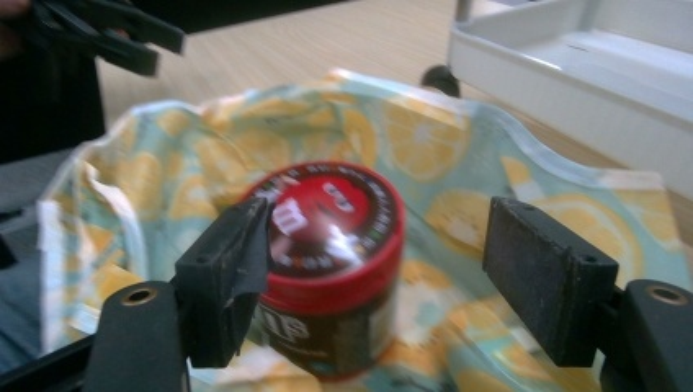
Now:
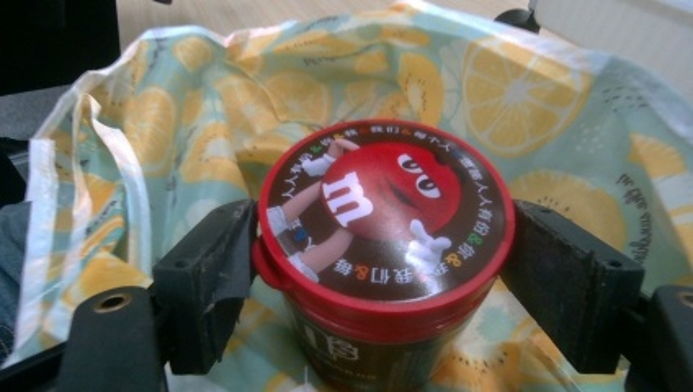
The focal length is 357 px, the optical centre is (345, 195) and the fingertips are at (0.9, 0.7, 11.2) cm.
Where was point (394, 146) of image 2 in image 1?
[323, 179]
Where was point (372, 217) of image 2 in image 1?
[305, 226]
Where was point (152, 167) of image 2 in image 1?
[144, 213]
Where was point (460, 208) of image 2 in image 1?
[366, 216]
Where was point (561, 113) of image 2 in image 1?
[454, 146]
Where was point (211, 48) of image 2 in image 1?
[188, 117]
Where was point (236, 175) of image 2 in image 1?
[212, 212]
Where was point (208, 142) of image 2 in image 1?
[189, 190]
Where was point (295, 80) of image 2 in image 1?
[259, 136]
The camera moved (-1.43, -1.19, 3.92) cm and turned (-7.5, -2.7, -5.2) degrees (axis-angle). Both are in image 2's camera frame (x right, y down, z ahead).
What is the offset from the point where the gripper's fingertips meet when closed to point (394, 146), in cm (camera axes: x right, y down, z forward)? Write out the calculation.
Match in image 1: (323, 179)
Lens distortion: small
With the camera's turn undone = (323, 179) rotated by (7.5, 2.7, 5.2) degrees = (343, 131)
Disparity in x = 343 − 394 = -51 px
Pixels from centre = 343 − 345 = -2 px
Depth = (focal length × move right − pixels from centre × move ahead) ÷ disparity = (357 × (-1.43) − (-2) × 3.92) ÷ (-51) = (-510.51 − (-7.84)) ÷ (-51) = -502.67 ÷ (-51) = 9.9 cm
Right of the camera = (x − centre x) × depth ÷ focal length = (394 − 345) × 9.9 ÷ 357 = 1.4 cm
Down from the camera = (y − centre y) × depth ÷ focal length = (146 − 195) × 9.9 ÷ 357 = -1.4 cm
From the fingertips = (right, down, depth) − fingertips = (1.4, -1.4, 9.9) − (0.9, 0.7, 11.2) = (0.5, -2.1, -1.3) cm
Would the fingertips close on that exact spot? no
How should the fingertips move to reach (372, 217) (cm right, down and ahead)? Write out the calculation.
Match in image 1: (305, 226)
Lens distortion: small
With the camera's turn undone = (305, 226) rotated by (7.5, 2.7, 5.2) degrees = (322, 176)
Disparity in x = 322 − 372 = -50 px
Pixels from centre = 322 − 345 = -23 px
Depth = (focal length × move right − pixels from centre × move ahead) ÷ disparity = (357 × (-1.43) − (-23) × 3.92) ÷ (-50) = (-510.51 − (-90.16)) ÷ (-50) = -420.35 ÷ (-50) = 8.4 cm
Right of the camera = (x − centre x) × depth ÷ focal length = (372 − 345) × 8.4 ÷ 357 = 0.6 cm
Down from the camera = (y − centre y) × depth ÷ focal length = (217 − 195) × 8.4 ÷ 357 = 0.5 cm
From the fingertips = (right, down, depth) − fingertips = (0.6, 0.5, 8.4) − (0.9, 0.7, 11.2) = (-0.3, -0.2, -2.8) cm
Would the fingertips close on that exact spot? maybe
